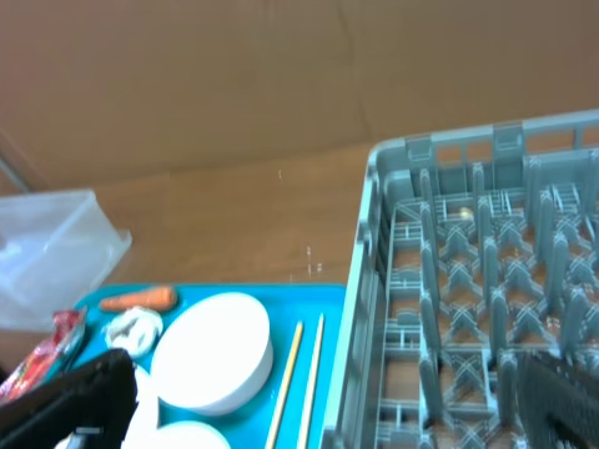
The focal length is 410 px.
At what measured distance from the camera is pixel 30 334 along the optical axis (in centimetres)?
58.1

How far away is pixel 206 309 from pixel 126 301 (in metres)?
0.16

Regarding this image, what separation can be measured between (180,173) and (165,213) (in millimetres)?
128

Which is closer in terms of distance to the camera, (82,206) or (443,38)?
(443,38)

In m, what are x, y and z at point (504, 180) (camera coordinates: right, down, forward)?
(0.237, -0.051, 0.451)

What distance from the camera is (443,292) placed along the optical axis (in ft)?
1.28

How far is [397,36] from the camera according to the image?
1.831ft

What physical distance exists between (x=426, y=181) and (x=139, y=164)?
0.62 metres

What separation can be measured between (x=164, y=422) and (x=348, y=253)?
26.6 centimetres

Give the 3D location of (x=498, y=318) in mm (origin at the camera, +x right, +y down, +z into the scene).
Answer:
(150, 71, 294)

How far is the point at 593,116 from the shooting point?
1.264 ft

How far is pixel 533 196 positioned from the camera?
422 mm

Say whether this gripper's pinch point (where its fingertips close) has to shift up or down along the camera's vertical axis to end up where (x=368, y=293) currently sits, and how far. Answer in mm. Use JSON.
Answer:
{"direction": "down", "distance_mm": 26}

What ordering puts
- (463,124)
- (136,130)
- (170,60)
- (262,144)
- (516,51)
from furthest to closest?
1. (136,130)
2. (262,144)
3. (170,60)
4. (463,124)
5. (516,51)

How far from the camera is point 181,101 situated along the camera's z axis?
72.2 centimetres

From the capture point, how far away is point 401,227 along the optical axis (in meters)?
0.48

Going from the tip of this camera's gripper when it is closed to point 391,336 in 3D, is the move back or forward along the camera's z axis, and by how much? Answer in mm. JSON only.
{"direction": "forward", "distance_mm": 281}

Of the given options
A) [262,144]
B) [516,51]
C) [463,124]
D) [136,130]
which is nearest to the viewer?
[516,51]

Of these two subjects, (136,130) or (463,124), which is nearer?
(463,124)

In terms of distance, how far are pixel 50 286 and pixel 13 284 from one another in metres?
0.05

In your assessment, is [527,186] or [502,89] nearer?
[527,186]

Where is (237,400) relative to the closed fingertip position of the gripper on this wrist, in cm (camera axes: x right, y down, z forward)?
(-6.1, 12.4, 27.3)

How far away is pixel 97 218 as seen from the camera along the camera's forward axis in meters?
0.62

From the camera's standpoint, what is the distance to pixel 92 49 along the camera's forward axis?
699 mm

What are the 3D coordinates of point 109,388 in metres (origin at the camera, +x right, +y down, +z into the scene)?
(-0.040, 0.034, 0.087)

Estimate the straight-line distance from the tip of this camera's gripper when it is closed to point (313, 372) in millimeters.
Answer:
310
